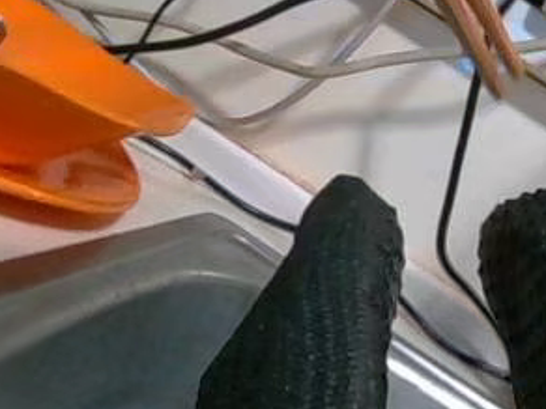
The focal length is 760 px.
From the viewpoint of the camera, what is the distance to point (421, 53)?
47.8cm

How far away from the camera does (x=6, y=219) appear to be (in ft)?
1.132

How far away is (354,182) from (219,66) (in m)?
0.506

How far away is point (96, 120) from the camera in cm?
34.6

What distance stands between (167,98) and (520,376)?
0.383m

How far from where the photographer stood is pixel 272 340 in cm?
7.0

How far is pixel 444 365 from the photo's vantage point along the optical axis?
48.5 cm

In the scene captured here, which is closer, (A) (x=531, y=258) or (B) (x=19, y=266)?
(A) (x=531, y=258)

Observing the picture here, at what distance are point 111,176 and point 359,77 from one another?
0.758 feet

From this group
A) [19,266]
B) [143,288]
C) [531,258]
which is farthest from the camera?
[143,288]

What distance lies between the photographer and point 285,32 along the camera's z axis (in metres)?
0.578

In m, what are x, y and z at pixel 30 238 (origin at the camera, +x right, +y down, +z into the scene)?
(-0.103, 0.014, 0.344)

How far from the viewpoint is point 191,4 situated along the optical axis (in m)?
0.582

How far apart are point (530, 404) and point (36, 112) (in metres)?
0.293

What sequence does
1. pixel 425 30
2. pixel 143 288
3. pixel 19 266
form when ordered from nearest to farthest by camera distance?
pixel 19 266 < pixel 143 288 < pixel 425 30

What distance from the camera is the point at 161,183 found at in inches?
20.44

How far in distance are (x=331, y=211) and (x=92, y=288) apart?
25.4 centimetres

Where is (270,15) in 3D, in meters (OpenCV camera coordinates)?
(-0.002, -0.126, 0.498)

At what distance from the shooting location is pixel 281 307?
7.4 centimetres

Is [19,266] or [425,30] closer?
[19,266]

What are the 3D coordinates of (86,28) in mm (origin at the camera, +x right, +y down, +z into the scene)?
(-139, -133, 586)

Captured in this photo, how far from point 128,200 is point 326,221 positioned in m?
0.315

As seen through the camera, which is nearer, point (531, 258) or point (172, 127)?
point (531, 258)
